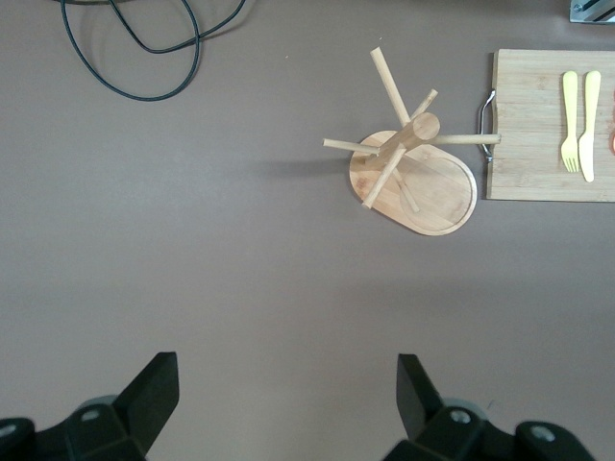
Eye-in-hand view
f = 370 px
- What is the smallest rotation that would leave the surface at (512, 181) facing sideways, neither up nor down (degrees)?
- 89 deg
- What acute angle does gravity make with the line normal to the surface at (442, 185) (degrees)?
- 0 deg
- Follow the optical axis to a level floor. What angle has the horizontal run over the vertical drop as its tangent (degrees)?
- 4 deg
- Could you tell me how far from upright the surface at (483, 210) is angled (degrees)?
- 90 deg
